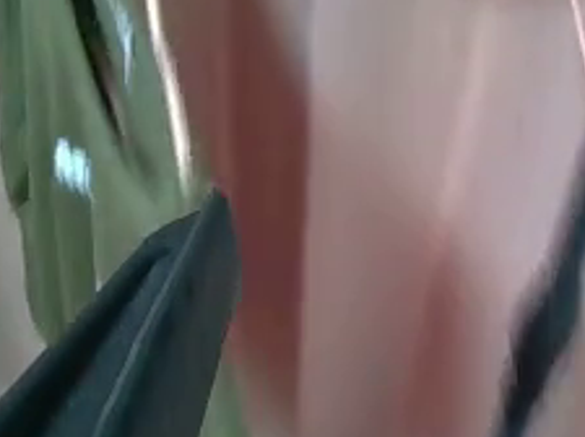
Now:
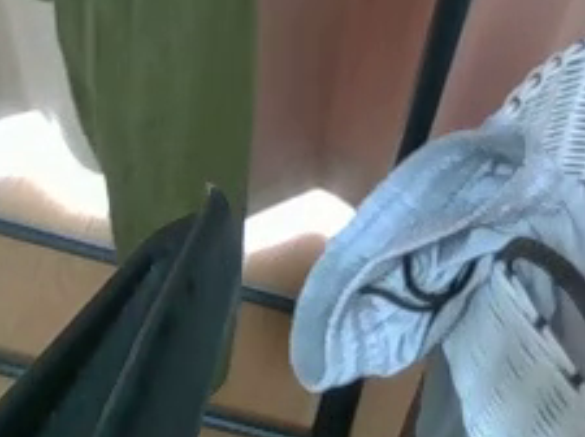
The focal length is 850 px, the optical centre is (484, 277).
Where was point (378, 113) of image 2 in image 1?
out of view
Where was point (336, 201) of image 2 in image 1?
out of view
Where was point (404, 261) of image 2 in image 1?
out of view
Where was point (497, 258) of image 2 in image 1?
out of view
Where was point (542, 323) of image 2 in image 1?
out of view
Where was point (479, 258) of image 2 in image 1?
out of view
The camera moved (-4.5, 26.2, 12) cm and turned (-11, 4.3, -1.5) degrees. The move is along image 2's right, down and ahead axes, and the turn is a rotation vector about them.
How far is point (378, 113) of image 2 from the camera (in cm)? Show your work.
In image 1: out of view, so can't triangulate
Depth ≈ 98.0 cm
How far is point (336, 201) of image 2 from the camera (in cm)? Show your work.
In image 1: out of view, so can't triangulate
Depth ≈ 105.3 cm
